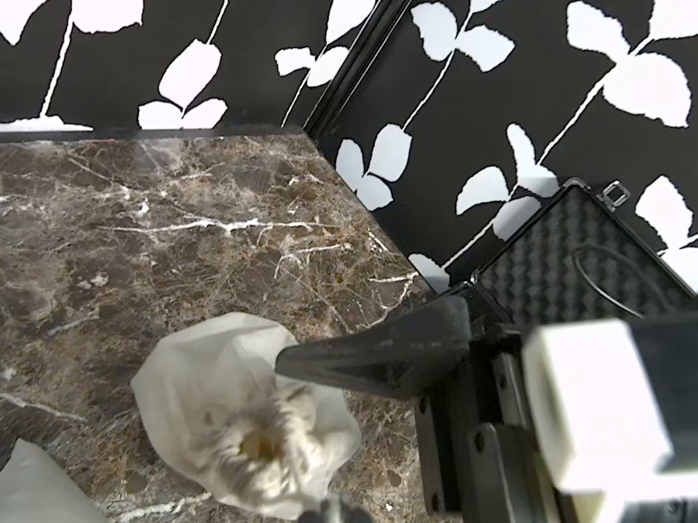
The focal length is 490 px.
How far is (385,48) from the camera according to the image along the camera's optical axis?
2.699 ft

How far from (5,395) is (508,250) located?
2.094 ft

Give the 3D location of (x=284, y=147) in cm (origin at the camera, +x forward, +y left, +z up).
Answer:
(78.1, 10.5, 17.0)

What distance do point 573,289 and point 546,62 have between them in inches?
11.77

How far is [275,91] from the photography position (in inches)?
30.44

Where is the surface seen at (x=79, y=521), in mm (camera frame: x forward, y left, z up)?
(256, 140, -126)

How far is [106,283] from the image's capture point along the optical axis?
0.447 meters

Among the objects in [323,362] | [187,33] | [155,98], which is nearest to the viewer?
[323,362]

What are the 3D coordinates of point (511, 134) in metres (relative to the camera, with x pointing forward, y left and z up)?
(0.736, -0.238, 0.177)

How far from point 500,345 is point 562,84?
0.590 metres

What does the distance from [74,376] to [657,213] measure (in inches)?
27.02

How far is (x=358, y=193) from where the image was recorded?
0.911 m

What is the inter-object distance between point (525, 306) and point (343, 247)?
289mm

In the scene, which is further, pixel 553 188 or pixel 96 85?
pixel 553 188

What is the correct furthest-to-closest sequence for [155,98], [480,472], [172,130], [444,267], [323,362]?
1. [444,267]
2. [172,130]
3. [155,98]
4. [323,362]
5. [480,472]

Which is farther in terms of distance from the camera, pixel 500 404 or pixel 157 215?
pixel 157 215

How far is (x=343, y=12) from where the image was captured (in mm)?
740

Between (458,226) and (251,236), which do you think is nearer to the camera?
(251,236)

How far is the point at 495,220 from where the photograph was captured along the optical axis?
2.547 ft

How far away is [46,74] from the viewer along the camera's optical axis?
501mm

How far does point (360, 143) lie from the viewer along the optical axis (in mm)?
887

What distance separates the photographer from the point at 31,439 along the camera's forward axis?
33.8 cm

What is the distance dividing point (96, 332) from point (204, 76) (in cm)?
37.0
